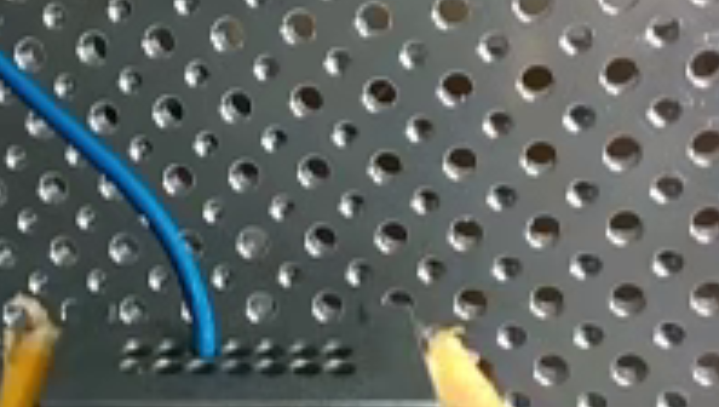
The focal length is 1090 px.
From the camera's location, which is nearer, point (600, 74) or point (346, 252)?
point (600, 74)

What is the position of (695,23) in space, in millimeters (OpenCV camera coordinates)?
(81, -44, 281)

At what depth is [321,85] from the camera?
29.8 centimetres

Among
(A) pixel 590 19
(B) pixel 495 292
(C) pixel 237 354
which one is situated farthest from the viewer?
(B) pixel 495 292

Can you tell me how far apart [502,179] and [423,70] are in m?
0.04

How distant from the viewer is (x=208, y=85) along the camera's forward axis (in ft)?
0.99

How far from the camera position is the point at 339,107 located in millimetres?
299

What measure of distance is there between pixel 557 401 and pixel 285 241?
0.288 ft

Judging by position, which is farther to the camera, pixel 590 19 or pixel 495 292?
pixel 495 292

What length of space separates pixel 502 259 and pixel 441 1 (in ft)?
0.24

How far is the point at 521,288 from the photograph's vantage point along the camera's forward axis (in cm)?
30.6

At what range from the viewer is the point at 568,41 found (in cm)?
28.9

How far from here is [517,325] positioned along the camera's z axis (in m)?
0.31

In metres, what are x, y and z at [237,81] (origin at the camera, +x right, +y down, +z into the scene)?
(-0.034, -0.034, 0.301)

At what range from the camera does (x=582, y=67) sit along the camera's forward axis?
288mm

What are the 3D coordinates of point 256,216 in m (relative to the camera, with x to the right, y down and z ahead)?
(-0.029, 0.004, 0.311)

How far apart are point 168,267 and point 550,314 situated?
0.11 meters

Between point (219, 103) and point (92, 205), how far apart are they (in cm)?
5.1

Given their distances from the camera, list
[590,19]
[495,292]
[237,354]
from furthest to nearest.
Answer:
[495,292] > [590,19] > [237,354]

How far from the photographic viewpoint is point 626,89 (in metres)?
0.29

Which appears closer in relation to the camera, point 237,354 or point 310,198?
point 237,354

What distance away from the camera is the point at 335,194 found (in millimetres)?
306

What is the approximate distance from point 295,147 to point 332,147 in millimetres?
10
